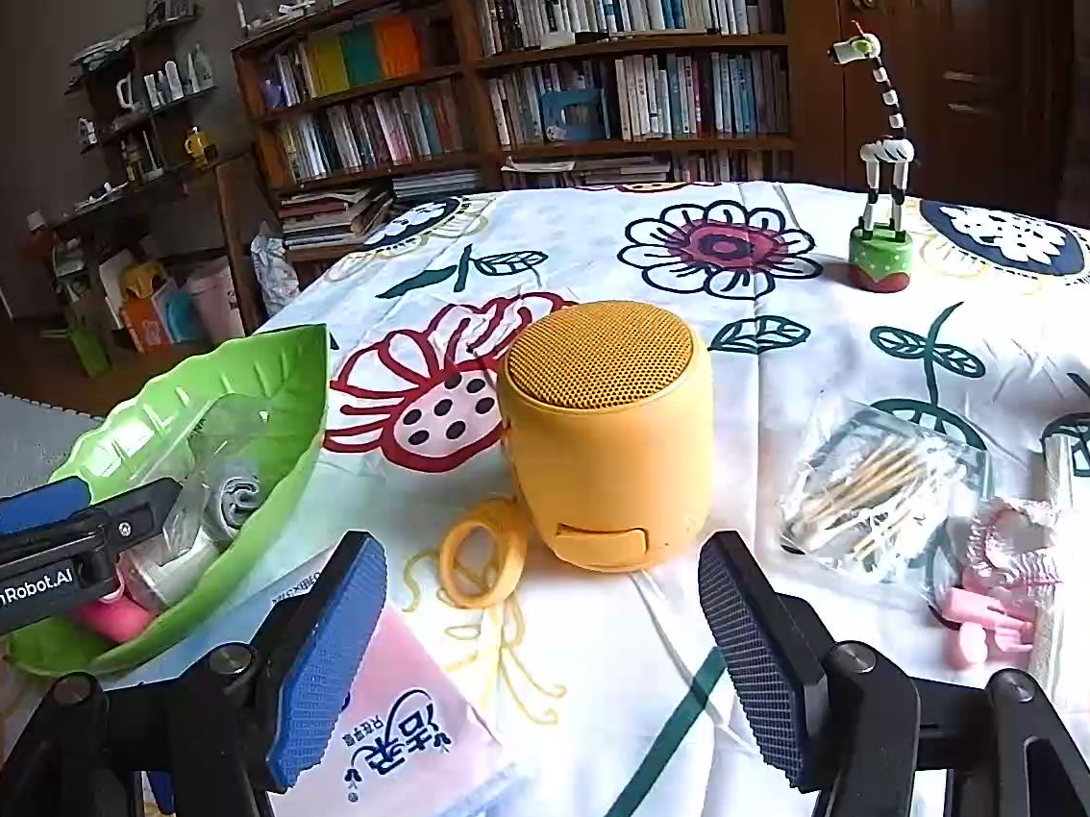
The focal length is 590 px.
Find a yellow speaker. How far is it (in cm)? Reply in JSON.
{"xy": [604, 430], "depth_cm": 16.6}
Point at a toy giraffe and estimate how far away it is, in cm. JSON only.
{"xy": [885, 152], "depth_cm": 29.0}
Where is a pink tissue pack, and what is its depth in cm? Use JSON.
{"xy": [388, 755], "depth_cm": 12.3}
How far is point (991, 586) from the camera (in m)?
0.161
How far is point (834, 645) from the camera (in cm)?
7.6
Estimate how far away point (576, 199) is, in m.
0.533
